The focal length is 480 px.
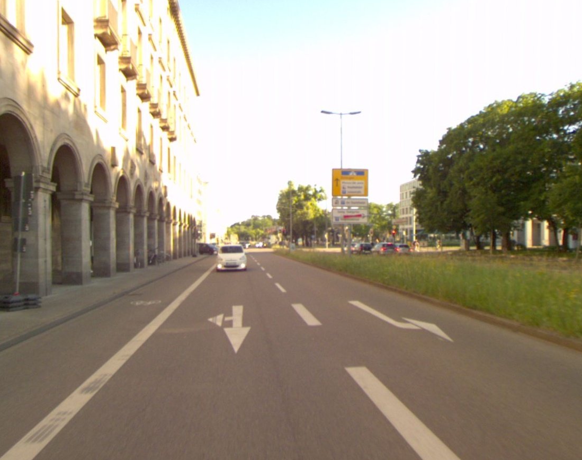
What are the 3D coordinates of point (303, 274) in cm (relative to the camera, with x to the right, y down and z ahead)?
(47, 218, 2338)

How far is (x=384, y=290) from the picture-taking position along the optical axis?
14.4m

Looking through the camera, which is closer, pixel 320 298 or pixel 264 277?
pixel 320 298

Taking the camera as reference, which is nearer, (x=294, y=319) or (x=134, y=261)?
(x=294, y=319)

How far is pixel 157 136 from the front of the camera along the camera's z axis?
30.7 m

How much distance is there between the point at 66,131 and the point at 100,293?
5.14 metres

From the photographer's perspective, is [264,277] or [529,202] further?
[529,202]

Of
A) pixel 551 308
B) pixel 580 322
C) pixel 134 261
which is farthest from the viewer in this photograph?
pixel 134 261

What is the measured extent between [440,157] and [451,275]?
148 feet

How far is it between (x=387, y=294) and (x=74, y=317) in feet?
27.7

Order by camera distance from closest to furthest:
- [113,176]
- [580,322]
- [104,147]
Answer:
1. [580,322]
2. [104,147]
3. [113,176]

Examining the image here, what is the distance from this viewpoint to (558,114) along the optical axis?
147 feet

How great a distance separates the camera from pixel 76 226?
15960 millimetres

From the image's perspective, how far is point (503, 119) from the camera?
47952mm

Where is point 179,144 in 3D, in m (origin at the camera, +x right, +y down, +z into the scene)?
(-9.93, -7.35, 41.72)

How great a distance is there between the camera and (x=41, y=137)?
12.7 m

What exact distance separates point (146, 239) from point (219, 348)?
812 inches

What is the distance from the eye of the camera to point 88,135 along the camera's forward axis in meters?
16.8

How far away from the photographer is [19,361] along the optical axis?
22.5 ft

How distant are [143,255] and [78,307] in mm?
15418

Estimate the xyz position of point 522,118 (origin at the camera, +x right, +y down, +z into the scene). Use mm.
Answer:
(20958, -10073, 45863)

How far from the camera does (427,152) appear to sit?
59955mm

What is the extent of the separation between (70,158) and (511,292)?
43.7 feet
